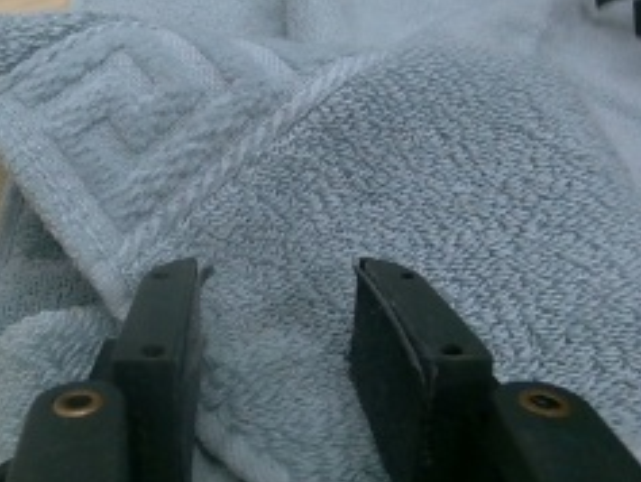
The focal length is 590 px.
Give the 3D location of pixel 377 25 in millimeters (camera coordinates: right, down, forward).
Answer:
(24, -97, 279)

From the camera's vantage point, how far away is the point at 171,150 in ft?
0.48

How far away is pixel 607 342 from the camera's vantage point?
140 mm

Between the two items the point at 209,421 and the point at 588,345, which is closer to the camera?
the point at 209,421

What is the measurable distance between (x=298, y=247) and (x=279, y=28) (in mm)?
151

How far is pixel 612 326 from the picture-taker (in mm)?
144

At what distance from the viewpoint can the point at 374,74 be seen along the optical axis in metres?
0.16

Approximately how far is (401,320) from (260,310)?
0.143ft

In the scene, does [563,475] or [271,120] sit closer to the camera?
[563,475]

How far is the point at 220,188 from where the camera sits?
0.14m

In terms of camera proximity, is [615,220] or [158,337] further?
[615,220]

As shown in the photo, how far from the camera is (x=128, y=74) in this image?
0.16m

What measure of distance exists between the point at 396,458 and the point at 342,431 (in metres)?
0.01

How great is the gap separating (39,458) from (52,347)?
0.06 meters

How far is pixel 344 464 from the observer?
0.308 ft

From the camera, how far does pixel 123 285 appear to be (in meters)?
0.11

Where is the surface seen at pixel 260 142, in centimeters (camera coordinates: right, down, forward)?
(-1.5, -2.5, 14.8)

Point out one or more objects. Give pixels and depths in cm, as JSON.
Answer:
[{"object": "towel", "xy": [461, 150], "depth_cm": 16.5}]
